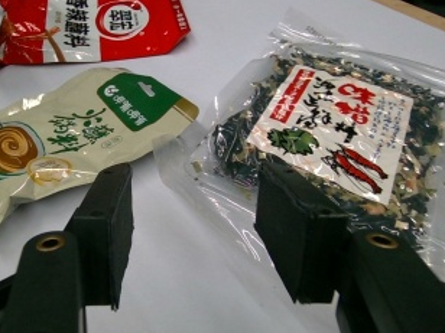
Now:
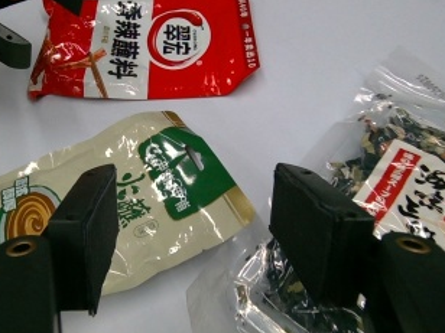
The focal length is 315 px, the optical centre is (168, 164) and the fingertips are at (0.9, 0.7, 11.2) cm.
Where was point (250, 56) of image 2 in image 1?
[182, 25]
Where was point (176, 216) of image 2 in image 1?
[136, 129]
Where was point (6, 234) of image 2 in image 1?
out of view
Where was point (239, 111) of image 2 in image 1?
[177, 63]
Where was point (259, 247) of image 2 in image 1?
[207, 137]
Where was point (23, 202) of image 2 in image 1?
out of view
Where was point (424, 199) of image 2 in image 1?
[320, 95]
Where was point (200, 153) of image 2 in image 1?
[150, 85]
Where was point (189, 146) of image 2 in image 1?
[141, 82]
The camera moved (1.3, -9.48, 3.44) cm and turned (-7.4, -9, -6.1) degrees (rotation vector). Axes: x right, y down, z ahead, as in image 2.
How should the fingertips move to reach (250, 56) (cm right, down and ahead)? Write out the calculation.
Match in image 1: (182, 25)
Lens distortion: small
Corrected for the turn = (182, 25) rotated by (7.4, 9, 6.1) degrees = (254, -26)
Parallax in y = -26 − 56 = -82 px
Pixels from centre = -26 − 164 = -190 px
Depth = (focal length × move down − pixels from centre × move ahead) ÷ parallax = (315 × (-9.48) − (-190) × 3.44) ÷ (-82) = (-2986.2 − (-653.6)) ÷ (-82) = -2332.6 ÷ (-82) = 28.4 cm
Right of the camera = (x − centre x) × depth ÷ focal length = (250 − 168) × 28.4 ÷ 315 = 7.4 cm
Down from the camera = (y − centre y) × depth ÷ focal length = (56 − 164) × 28.4 ÷ 315 = -9.7 cm
From the fingertips = (right, down, depth) − fingertips = (7.4, -9.7, 28.4) − (0.9, 0.7, 11.2) = (6.5, -10.4, 17.2) cm
Between the fingers? no
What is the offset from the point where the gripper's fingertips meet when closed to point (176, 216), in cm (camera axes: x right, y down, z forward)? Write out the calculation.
Match in image 1: (136, 129)
Lens distortion: small
Corrected for the turn = (136, 129) rotated by (7.4, 9, 6.1) degrees = (192, 86)
Parallax in y = 86 − 216 = -130 px
Pixels from centre = 86 − 164 = -78 px
Depth = (focal length × move down − pixels from centre × move ahead) ÷ parallax = (315 × (-9.48) − (-78) × 3.44) ÷ (-130) = (-2986.2 − (-268.32)) ÷ (-130) = -2717.88 ÷ (-130) = 20.9 cm
Right of the camera = (x − centre x) × depth ÷ focal length = (176 − 168) × 20.9 ÷ 315 = 0.5 cm
Down from the camera = (y − centre y) × depth ÷ focal length = (216 − 164) × 20.9 ÷ 315 = 3.5 cm
From the fingertips = (right, down, depth) − fingertips = (0.5, 3.5, 20.9) − (0.9, 0.7, 11.2) = (-0.4, 2.8, 9.7) cm
Between the fingers? no
